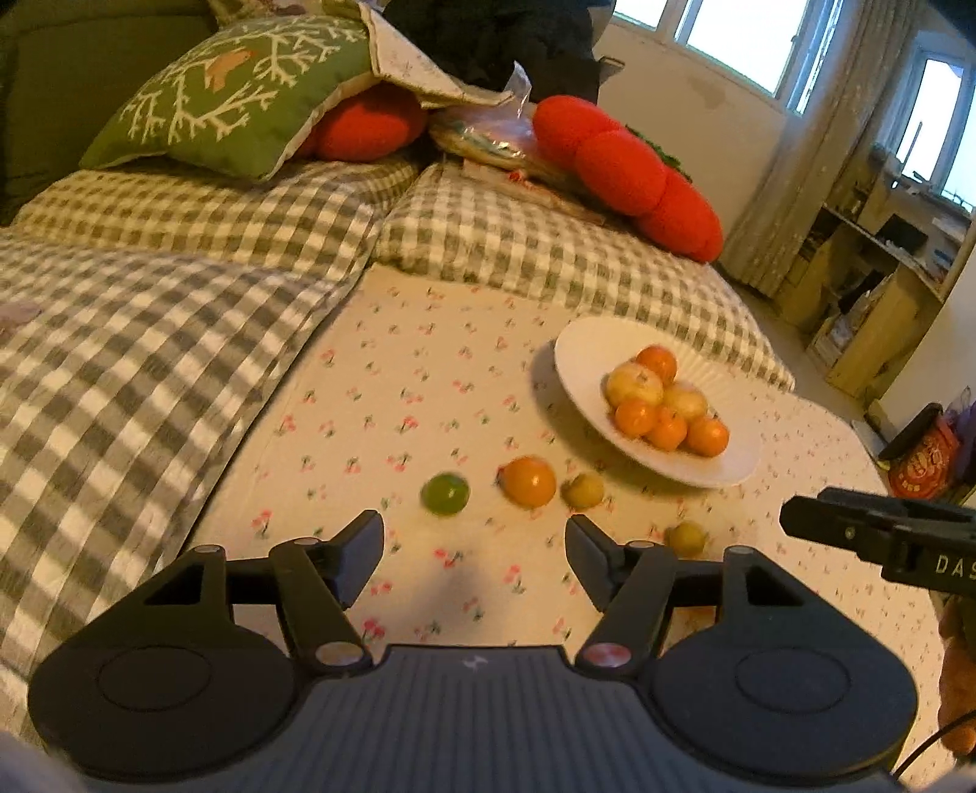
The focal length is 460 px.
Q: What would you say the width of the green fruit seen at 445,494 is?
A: 28 millimetres.
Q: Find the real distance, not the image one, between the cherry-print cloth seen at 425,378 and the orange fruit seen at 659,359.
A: 209 millimetres.
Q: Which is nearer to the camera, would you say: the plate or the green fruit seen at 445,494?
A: The green fruit.
